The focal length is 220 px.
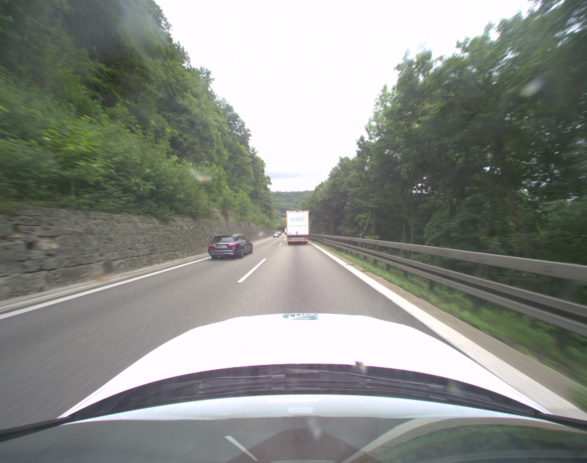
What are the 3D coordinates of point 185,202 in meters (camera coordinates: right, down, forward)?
(-7.79, -1.91, 15.22)

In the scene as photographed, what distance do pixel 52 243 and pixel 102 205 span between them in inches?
96.1

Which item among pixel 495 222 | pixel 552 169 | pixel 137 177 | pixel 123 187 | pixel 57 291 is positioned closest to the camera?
pixel 57 291

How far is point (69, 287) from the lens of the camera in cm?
643

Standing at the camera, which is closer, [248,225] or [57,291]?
[57,291]

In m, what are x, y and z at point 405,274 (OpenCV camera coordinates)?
(3.40, 1.37, 6.92)

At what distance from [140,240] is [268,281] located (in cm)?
690

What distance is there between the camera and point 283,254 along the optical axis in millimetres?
15469

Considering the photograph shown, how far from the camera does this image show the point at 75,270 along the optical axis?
6.78 m

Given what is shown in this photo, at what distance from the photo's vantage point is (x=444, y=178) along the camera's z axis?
11550mm

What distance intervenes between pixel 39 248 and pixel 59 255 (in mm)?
485

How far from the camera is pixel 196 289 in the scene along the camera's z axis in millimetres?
6092

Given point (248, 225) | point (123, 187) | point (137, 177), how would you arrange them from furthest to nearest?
point (248, 225), point (137, 177), point (123, 187)

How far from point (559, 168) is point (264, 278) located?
32.7ft

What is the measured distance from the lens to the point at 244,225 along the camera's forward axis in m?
32.2

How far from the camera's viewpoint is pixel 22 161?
20.1 feet

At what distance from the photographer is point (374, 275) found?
24.4 ft

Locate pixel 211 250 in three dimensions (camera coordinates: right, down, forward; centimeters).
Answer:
(-438, 102, 1114)

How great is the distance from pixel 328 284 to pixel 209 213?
16469 mm

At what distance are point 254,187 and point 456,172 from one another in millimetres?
58303

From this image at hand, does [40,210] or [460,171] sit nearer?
[40,210]

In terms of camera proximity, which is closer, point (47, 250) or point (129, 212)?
point (47, 250)

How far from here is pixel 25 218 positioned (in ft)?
19.3
